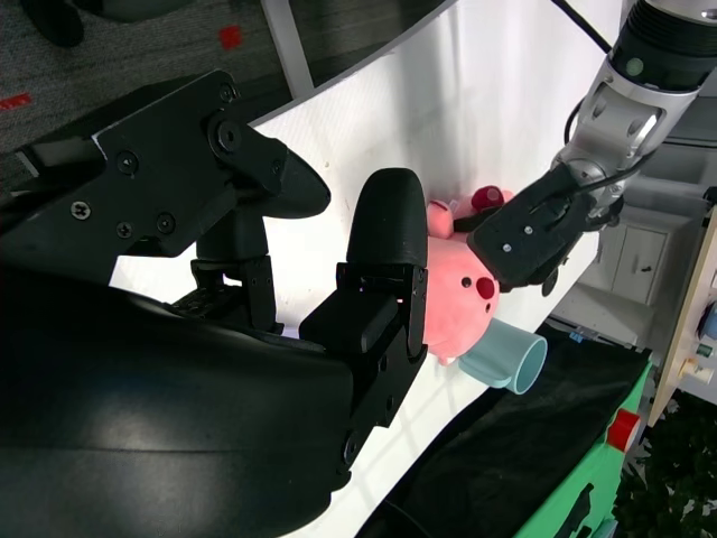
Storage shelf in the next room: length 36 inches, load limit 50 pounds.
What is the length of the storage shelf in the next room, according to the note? The storage shelf is 36 inches long.
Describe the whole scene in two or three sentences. The view is turned on its side and shows a white table with a pink stuffed toy and a light blue cup, with a large black gripper close to the camera. A silver and black robot arm reaches in from the upper right. Around the table are a grey carpet with small red marks, a black and green area, and some white furniture.
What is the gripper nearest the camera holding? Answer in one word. Nothing
Which of the two, the surface at (x=678, y=68) or the surface at (x=457, y=307), is further from the camera? the surface at (x=457, y=307)
Which is farther out, the doll at (x=459, y=286) or the surface at (x=510, y=233)? the doll at (x=459, y=286)
Please verify whether the lens is less than 52 cm from the surface at (x=433, y=290). True or false? true
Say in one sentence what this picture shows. A black gripper in the foreground and a second robot arm are over a white table with a pink plush toy and a light blue cup on it.
Which is nearer to the camera, would you say: the surface at (x=682, y=47) or the surface at (x=441, y=295)? the surface at (x=682, y=47)
